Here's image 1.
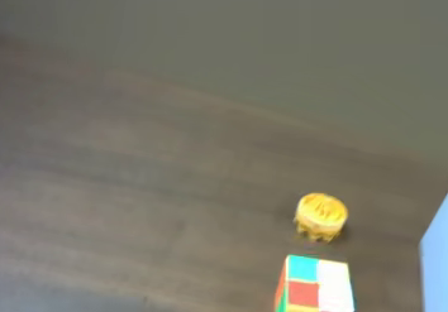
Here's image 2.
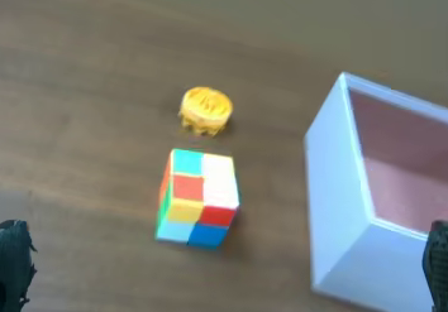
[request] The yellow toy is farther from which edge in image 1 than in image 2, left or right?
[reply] left
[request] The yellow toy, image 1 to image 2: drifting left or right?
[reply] left
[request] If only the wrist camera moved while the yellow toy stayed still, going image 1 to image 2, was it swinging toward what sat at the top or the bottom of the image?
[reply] the bottom
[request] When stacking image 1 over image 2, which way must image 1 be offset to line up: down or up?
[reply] up
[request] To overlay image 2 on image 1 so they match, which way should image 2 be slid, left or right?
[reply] right
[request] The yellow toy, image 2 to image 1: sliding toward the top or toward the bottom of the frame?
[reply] toward the bottom
